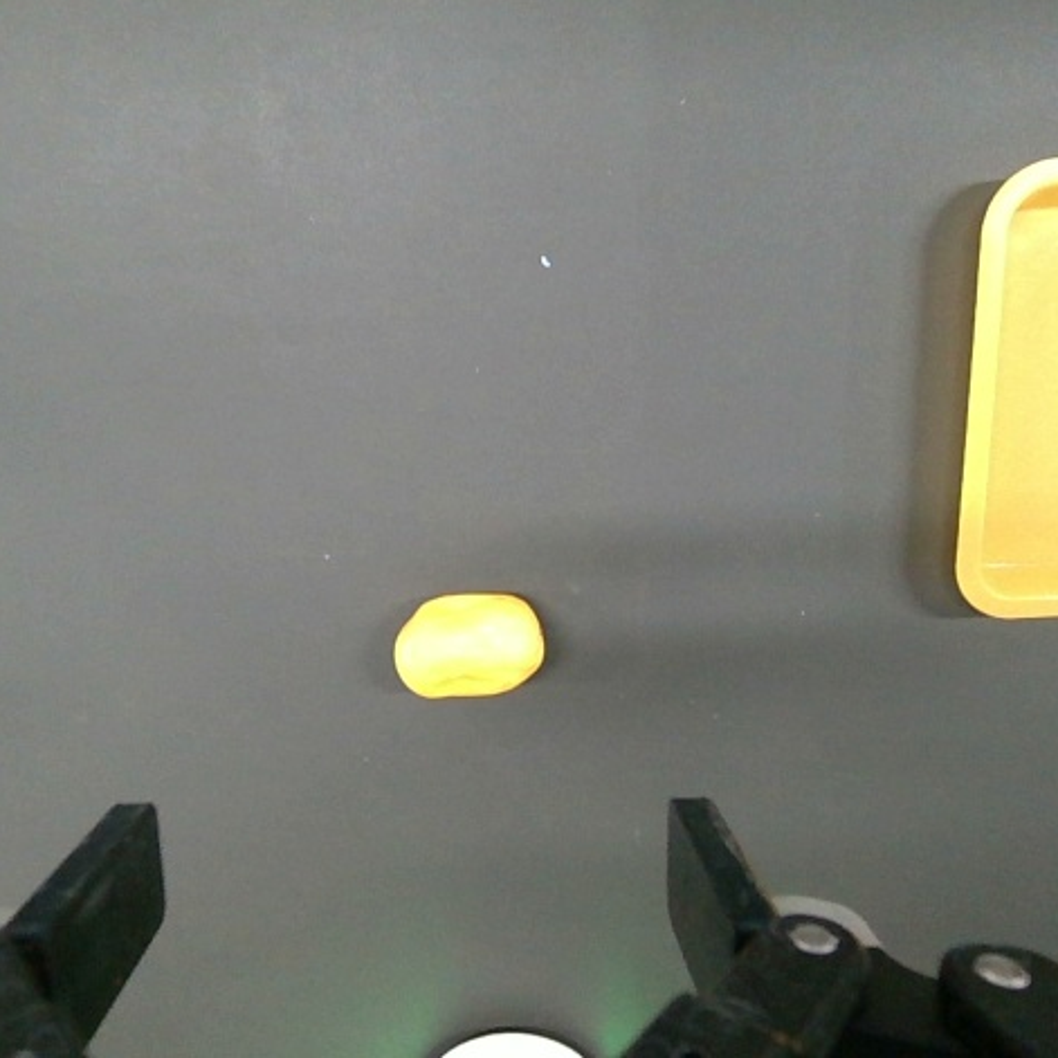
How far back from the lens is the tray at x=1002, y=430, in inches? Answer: 21 inches
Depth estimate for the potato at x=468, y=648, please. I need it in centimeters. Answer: 51 centimeters
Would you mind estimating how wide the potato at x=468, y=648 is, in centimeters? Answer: 6 centimeters
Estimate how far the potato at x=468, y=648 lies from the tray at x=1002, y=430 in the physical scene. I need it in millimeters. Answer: 350 millimeters
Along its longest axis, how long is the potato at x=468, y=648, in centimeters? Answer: 9 centimeters
